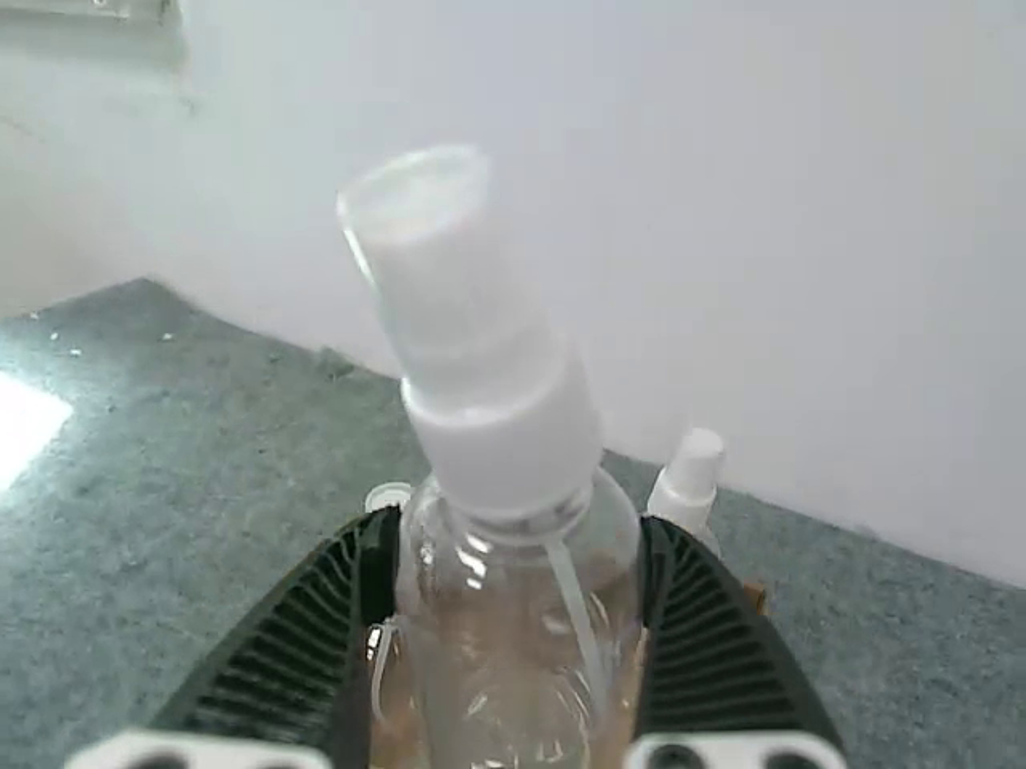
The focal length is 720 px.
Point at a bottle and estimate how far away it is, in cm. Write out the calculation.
Pixel: (682, 497)
Opposite edges: (653, 490), (716, 492)
Apparent span = sqrt((716 - 653)^2 + (492 - 490)^2) = 63 px
True span: about 2.6 cm
Depth = focal length * true span / apparent span = 720 * 2.6 / 63 = 29.7 cm
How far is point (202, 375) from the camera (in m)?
0.614
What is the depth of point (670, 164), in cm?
45.5
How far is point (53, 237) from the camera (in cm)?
82.4
